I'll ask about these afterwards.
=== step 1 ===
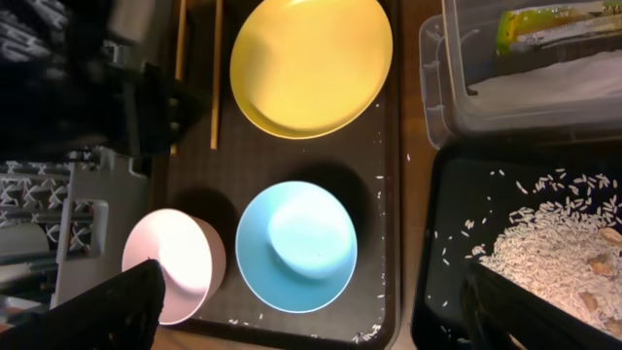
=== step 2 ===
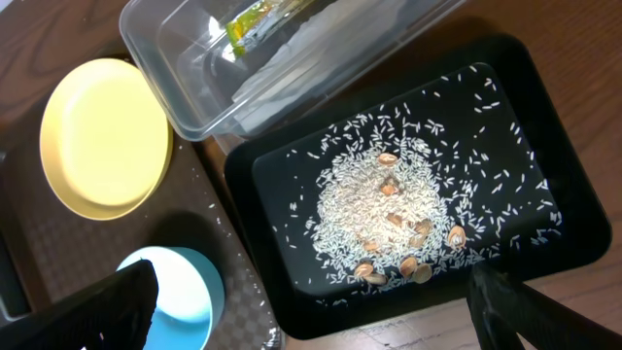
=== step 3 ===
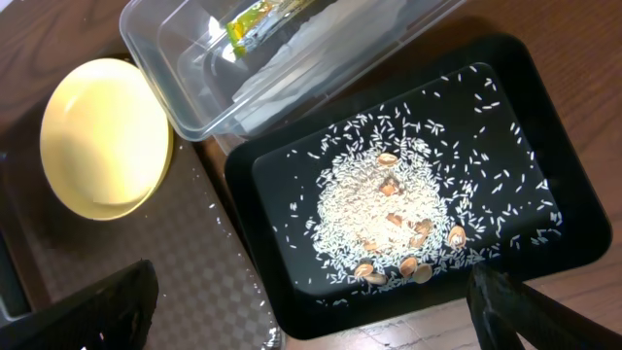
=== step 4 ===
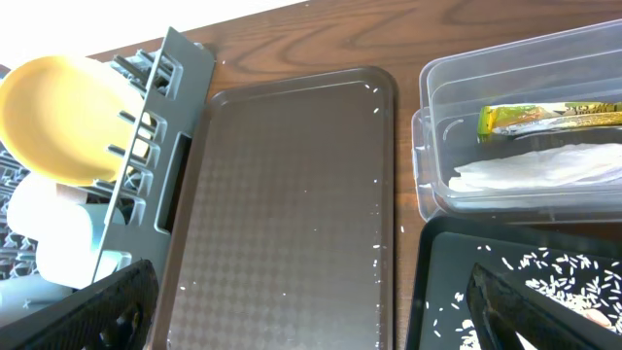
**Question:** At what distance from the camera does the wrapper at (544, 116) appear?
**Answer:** approximately 11.9 inches

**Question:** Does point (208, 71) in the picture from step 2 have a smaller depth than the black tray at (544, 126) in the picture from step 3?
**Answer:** no

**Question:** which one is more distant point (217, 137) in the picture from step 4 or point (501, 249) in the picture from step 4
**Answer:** point (217, 137) in the picture from step 4

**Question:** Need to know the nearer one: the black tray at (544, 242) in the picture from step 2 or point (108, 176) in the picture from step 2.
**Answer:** the black tray at (544, 242) in the picture from step 2

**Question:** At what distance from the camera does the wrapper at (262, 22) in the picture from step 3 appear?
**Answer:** approximately 11.9 inches

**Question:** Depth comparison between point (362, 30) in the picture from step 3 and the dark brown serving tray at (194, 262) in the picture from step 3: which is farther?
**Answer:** the dark brown serving tray at (194, 262) in the picture from step 3

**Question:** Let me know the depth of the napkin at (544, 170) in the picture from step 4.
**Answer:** approximately 11.5 inches

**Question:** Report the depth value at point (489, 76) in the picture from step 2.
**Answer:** approximately 10.7 inches

